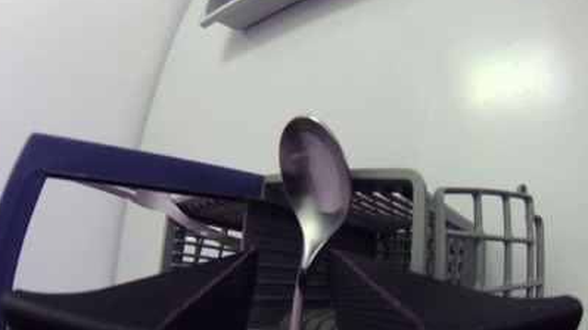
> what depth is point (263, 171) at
32.1 cm.
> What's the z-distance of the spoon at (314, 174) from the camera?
10.3 cm.
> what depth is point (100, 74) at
55.5 cm.
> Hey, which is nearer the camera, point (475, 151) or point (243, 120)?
Point (475, 151).
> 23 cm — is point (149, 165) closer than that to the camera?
Yes.
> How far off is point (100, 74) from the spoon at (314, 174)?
61.8 cm.
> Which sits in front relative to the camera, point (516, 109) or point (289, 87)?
Point (516, 109).
